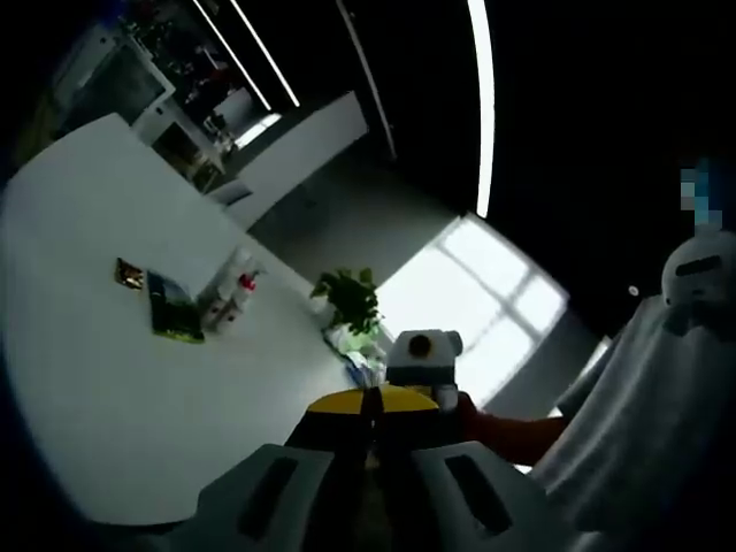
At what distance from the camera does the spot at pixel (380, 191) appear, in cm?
337.1 cm.
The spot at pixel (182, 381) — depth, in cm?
25.5 cm.
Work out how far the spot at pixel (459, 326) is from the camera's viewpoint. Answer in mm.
2447 mm.
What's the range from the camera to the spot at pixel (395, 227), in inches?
121.3 in.
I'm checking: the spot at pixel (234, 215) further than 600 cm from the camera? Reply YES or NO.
NO.
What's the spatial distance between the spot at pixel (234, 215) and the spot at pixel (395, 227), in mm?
2066 mm.
